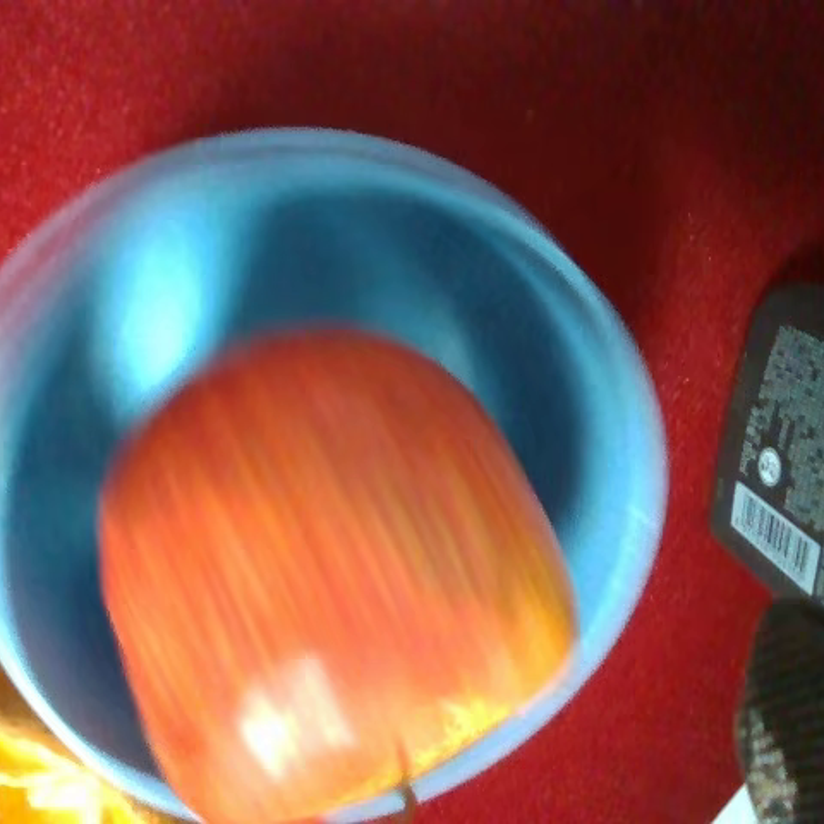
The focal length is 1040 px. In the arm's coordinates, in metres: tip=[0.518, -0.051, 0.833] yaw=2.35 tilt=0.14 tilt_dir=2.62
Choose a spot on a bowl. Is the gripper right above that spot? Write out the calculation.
Bowl: pixel (536, 342)
Going straight down, the gripper lands at: (261, 385)
Offset right in the image ≈ 0.046 m
Offset up in the image ≈ 0.018 m
Image right, in the arm's axes = (cos(yaw), sin(yaw)) = (cos(2.35), sin(2.35)) = (-0.703, 0.711)
Image up, in the arm's axes = (-sin(yaw), cos(yaw)) = (-0.711, -0.703)
Move = offset right × image right + offset up × image up = 0.046 × (-0.703, 0.711) + 0.018 × (-0.711, -0.703) = (-0.045, 0.020) m
New position = tip + move = (0.518, -0.051) + (-0.045, 0.020) = (0.473, -0.031) m
Distance to move = √((-0.045)² + 0.020²) = 0.049 m
Lined up (within 0.02 m)? 0.049 ≥ 0.02, so no
